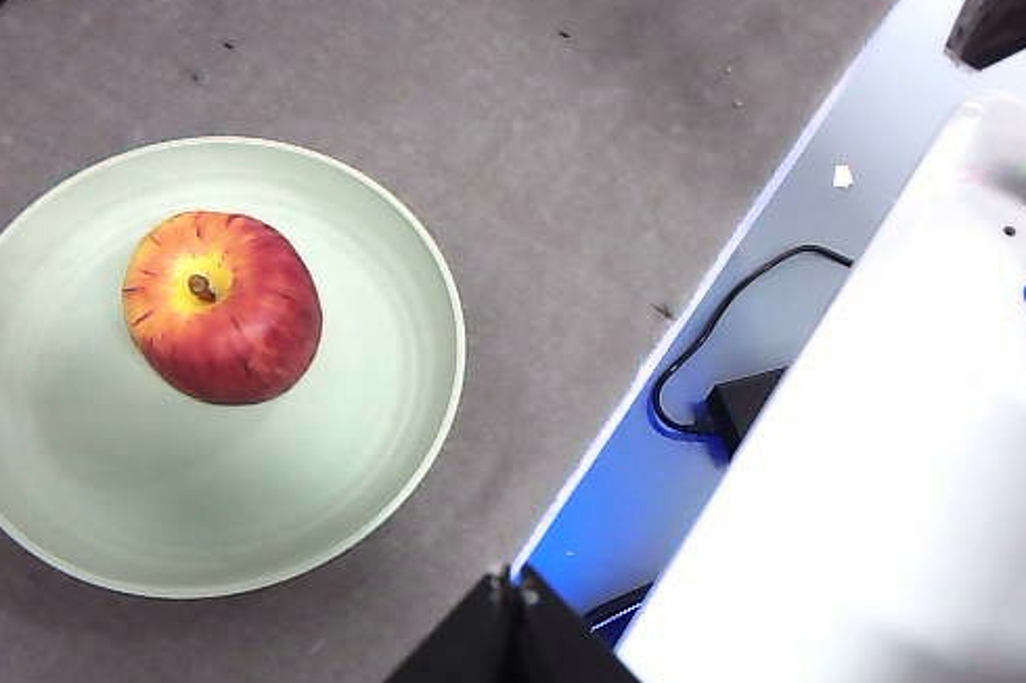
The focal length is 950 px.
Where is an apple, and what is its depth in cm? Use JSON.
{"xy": [218, 298], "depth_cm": 35.8}
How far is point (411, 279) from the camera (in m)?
0.411
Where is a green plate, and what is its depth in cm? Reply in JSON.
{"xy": [149, 489], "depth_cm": 37.6}
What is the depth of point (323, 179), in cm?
42.0
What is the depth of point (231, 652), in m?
0.359
